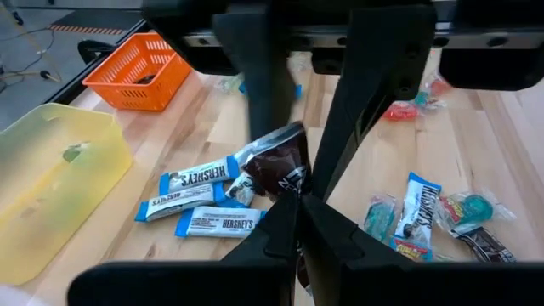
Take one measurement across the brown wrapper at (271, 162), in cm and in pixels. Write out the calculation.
Physical size ≈ 2.6 cm
Edge pixels: (243, 168), (307, 155)
Size in pixels = √((307 - 243)² + (168 - 155)²) = 65 px
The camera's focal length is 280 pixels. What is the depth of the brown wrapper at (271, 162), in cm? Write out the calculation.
Distance from the camera = focal length · physical size / size in pixels = 280 · 2.6 / 65 = 11.2 cm
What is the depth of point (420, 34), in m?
0.098
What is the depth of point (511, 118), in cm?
33.9
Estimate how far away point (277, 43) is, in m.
0.128
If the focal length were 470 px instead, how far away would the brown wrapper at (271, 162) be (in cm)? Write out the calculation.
Distance from the camera = focal length · physical size / size in pixels = 470 · 2.6 / 65 = 18.8 cm
